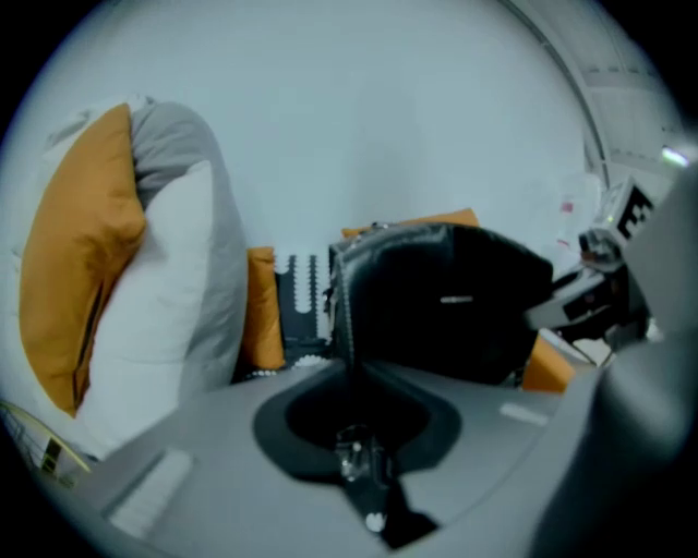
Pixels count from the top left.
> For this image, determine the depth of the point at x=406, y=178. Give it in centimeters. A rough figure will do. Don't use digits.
forty-eight centimetres
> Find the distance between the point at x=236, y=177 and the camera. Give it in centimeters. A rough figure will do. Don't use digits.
thirty-eight centimetres
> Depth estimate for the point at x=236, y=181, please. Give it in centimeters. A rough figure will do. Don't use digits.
thirty-nine centimetres
